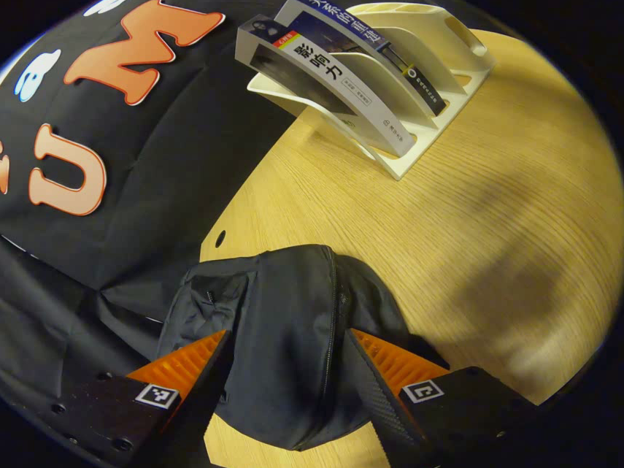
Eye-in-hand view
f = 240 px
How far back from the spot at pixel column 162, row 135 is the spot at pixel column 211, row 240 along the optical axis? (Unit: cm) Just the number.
23.4

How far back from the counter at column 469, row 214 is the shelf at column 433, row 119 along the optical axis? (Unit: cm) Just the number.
5.3

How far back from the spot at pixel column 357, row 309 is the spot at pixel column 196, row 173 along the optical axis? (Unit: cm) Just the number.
41.6

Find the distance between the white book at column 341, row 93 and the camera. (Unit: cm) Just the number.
18.7

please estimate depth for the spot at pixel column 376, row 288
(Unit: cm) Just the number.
20.7

